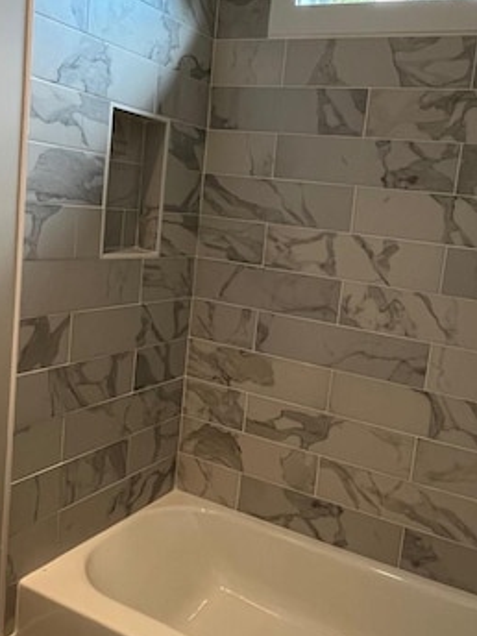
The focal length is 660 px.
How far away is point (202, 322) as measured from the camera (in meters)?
2.36

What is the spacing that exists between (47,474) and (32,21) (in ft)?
3.82

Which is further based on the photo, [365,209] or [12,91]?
[365,209]

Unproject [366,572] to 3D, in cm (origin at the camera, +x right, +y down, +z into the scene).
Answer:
(41, 80, 208)

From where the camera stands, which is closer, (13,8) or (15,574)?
(13,8)

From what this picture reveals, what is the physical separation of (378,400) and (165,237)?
2.82 feet

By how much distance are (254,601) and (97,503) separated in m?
0.66

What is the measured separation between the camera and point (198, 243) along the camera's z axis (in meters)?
2.32

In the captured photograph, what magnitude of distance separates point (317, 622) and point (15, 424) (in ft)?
3.88

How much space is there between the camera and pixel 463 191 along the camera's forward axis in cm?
188

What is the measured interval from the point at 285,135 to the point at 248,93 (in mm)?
201

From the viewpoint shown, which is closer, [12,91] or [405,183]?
[12,91]

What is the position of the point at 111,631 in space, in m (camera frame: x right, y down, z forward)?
(-0.31, 0.79, 1.68)

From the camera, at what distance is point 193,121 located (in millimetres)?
2178

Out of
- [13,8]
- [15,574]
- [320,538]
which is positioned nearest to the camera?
[13,8]

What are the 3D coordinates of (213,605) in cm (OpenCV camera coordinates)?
(-8, 97, 226)

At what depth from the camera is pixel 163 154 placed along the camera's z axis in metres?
2.08

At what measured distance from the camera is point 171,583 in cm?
223

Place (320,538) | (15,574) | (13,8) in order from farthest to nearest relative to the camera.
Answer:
(320,538), (15,574), (13,8)

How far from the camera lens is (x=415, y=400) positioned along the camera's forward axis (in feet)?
6.60

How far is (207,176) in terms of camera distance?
2.28m

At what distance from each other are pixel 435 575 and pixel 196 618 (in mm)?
792

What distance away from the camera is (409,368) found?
201 cm
